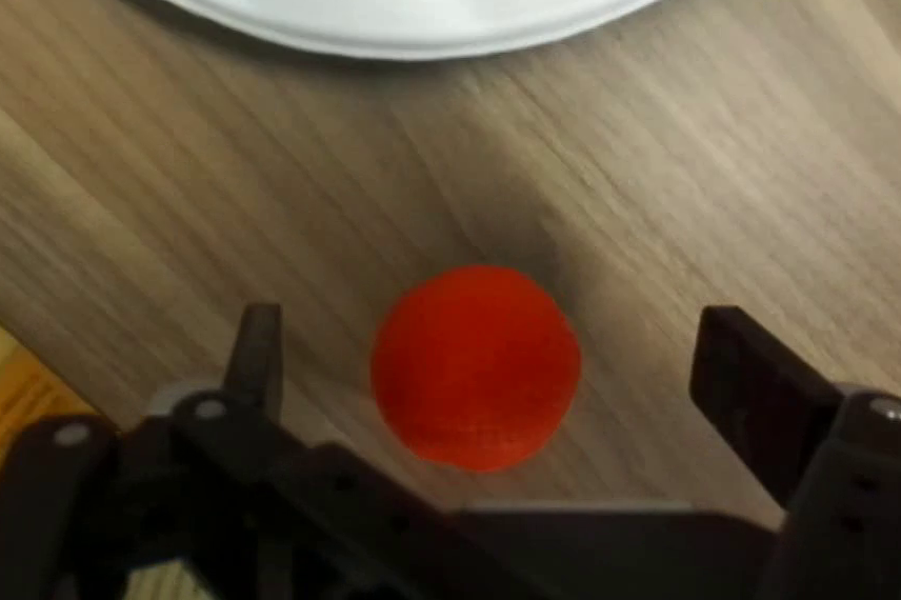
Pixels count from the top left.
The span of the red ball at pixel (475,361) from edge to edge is 4 centimetres.
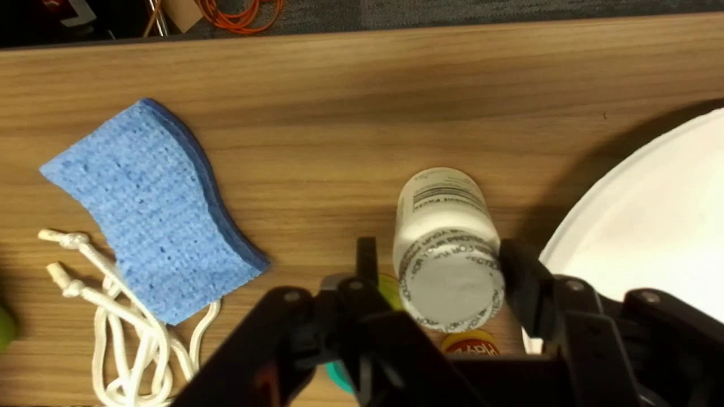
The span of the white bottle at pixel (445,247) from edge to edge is 4 centimetres.
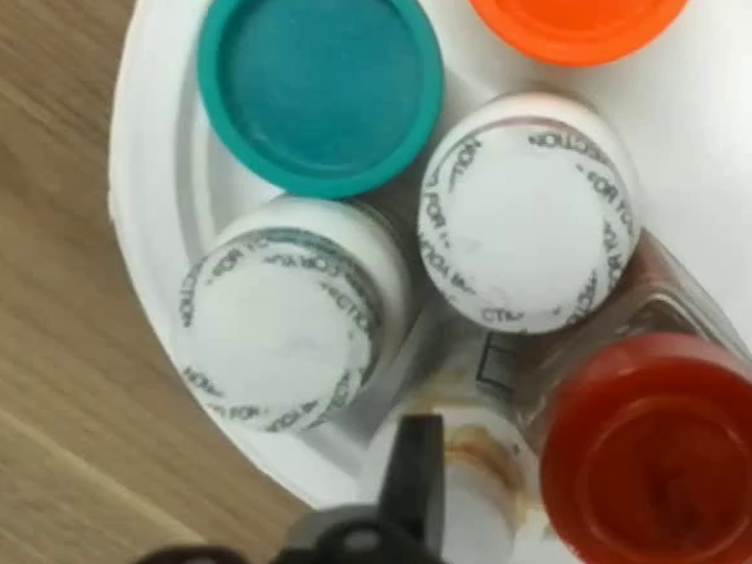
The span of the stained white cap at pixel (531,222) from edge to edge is 4 centimetres.
